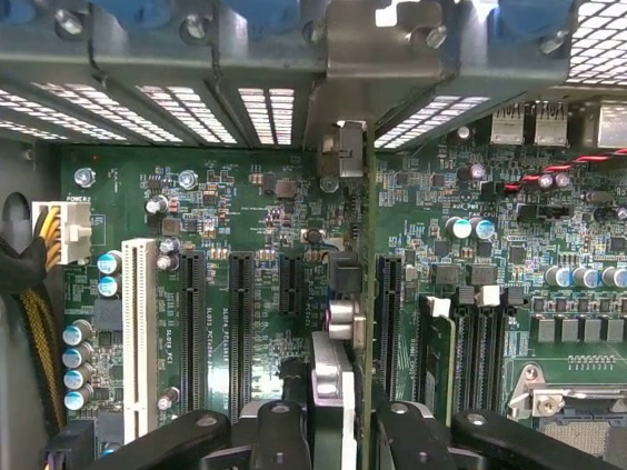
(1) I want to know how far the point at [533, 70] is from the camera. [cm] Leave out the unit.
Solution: 7.7
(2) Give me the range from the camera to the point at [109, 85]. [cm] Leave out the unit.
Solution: 8.6
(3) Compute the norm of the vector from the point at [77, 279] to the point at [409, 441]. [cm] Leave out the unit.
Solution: 15.0
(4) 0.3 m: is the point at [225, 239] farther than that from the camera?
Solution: no
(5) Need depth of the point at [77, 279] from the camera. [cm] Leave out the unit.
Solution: 18.1
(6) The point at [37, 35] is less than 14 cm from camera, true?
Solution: yes
